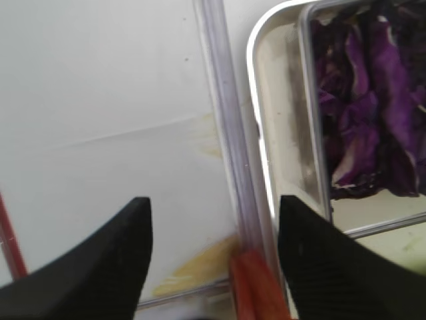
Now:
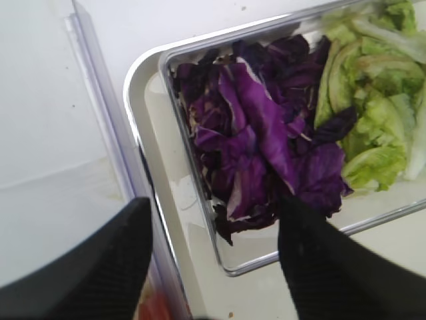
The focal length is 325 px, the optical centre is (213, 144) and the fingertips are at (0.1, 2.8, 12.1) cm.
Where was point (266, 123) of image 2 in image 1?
[393, 90]
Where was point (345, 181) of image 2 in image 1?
out of view
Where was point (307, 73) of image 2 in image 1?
out of view
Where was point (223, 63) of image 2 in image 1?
[350, 22]
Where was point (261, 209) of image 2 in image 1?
[367, 178]
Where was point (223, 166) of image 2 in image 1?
[341, 131]
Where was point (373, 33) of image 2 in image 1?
out of view
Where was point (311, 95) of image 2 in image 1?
out of view
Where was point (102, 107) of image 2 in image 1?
[214, 62]
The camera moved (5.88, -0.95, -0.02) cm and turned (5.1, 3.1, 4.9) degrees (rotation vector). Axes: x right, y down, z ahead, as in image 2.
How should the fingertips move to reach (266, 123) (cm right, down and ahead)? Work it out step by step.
Match in image 1: (393, 90)
Lens distortion: small
Corrected for the turn = (393, 90) rotated by (-5.1, -3.1, -4.9) degrees = (365, 107)
Shift in x = 365 - 266 = 99 px
Pixels from centre = 365 - 213 = 152 px
Depth = (focal length * move right - pixels from centre * move ahead) / shift = (325 * 5.88 - 152 * (-0.02)) / 99 = (1911 - (-3.04)) / 99 = 1914.04 / 99 = 19.3 cm
Right of the camera = (x - centre x) * depth / focal length = (266 - 213) * 19.3 / 325 = 3.1 cm
Down from the camera = (y - centre y) * depth / focal length = (123 - 144) * 19.3 / 325 = -1.2 cm
Offset = (right, down, depth) - fingertips = (3.1, -1.2, 19.3) - (0.1, 2.8, 12.1) = (3.0, -4.0, 7.2) cm
Is that point where the fingertips would close? no
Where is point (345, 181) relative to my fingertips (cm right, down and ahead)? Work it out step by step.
Match in image 1: out of view, so can't triangulate
Estimated depth: about 22.2 cm
Right of the camera = (x - centre x) * depth / focal length = (345 - 213) * 22.2 / 325 = 9.0 cm
Down from the camera = (y - centre y) * depth / focal length = (181 - 144) * 22.2 / 325 = 2.5 cm
Offset = (right, down, depth) - fingertips = (9.0, 2.5, 22.2) - (0.1, 2.8, 12.1) = (8.9, -0.3, 10.1) cm
Is that point where the fingertips would close? no
